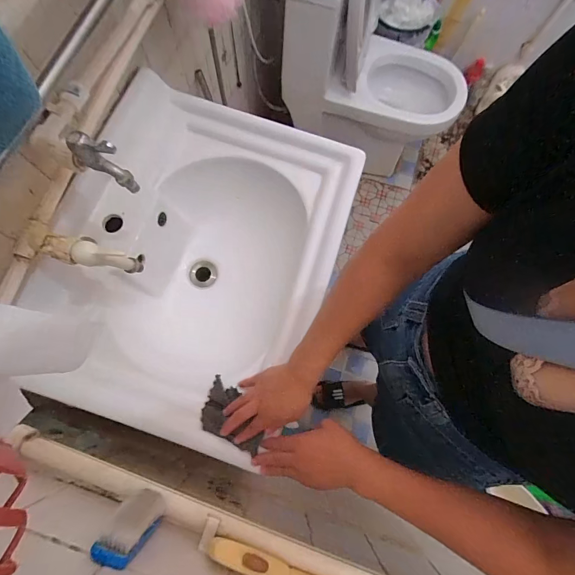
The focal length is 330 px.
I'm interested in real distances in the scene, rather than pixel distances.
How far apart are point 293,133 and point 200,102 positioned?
0.657 feet

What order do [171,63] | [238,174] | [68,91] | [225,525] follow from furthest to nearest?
[171,63] > [238,174] > [68,91] > [225,525]

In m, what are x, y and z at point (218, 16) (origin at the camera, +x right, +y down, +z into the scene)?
(-0.133, -0.527, 0.651)

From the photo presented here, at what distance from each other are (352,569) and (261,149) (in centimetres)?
67.5

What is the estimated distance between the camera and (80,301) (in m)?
0.563

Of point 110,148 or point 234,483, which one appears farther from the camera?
point 234,483

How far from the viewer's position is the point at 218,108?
659mm

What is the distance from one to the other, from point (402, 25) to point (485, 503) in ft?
5.585

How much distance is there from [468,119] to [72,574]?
7.020ft

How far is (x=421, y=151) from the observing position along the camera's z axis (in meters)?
1.652

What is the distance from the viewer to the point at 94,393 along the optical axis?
509 millimetres

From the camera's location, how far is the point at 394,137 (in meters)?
1.292

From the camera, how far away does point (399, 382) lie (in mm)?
458

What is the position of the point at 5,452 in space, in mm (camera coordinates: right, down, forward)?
(-157, 92, 186)

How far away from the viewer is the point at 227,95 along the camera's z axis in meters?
1.192

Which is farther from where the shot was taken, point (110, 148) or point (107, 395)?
point (107, 395)

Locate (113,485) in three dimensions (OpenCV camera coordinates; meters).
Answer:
(-0.206, 0.234, 0.396)

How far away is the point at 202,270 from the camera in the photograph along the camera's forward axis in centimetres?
74.1

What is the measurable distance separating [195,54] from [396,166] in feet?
3.591

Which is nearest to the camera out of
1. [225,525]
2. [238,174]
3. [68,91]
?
[225,525]

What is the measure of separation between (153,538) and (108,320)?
14.23 inches

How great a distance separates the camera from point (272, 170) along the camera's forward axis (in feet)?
2.241

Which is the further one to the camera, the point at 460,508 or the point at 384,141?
the point at 384,141
